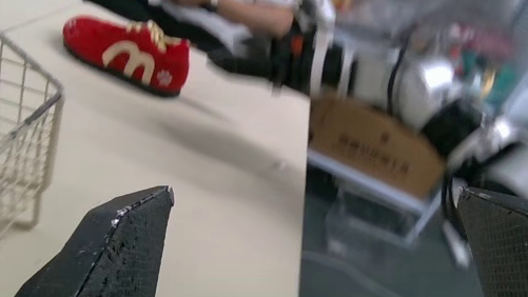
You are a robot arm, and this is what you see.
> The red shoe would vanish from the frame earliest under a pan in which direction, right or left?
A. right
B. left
A
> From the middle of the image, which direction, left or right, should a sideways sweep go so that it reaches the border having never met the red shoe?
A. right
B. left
A
